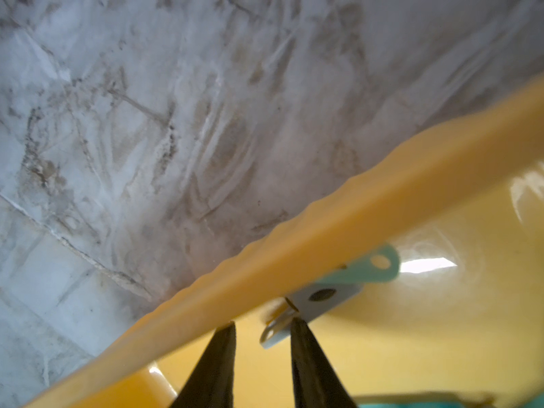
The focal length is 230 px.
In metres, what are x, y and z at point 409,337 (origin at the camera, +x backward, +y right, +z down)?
(-0.101, 0.059, 0.054)

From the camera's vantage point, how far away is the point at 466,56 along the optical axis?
7.2 centimetres

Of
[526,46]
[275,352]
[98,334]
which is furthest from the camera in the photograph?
[98,334]

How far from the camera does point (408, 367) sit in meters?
0.105

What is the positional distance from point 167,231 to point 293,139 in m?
0.078

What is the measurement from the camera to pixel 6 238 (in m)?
0.152

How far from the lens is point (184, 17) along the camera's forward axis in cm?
8.7

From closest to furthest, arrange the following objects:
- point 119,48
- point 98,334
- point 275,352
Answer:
point 119,48 → point 275,352 → point 98,334

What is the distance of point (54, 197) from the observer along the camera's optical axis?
131 millimetres

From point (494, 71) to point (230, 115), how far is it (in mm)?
88

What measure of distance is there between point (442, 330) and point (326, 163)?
80mm

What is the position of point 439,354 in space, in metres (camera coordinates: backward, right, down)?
(-0.100, 0.071, 0.060)

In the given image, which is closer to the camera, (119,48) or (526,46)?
(526,46)

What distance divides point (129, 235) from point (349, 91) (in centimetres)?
12.7

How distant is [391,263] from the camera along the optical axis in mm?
93

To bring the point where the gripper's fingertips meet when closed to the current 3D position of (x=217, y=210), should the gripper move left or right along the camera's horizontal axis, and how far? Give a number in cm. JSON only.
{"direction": "left", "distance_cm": 2.3}

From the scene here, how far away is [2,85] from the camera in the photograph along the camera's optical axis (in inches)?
4.60

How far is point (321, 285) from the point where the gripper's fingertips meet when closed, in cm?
3.0

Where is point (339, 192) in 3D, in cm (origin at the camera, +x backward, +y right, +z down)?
(-9.2, 2.7, -0.4)

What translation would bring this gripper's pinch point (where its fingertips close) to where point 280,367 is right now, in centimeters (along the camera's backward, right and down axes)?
(-2.7, 0.7, 3.1)

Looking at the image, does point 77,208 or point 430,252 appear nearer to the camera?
point 430,252

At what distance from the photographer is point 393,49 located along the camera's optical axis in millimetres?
76

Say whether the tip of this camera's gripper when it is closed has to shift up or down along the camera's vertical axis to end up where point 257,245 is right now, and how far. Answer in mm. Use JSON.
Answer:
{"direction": "up", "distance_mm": 32}

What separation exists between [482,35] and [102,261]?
0.641ft

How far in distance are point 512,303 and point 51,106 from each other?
219 millimetres

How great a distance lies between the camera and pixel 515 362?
9.4cm
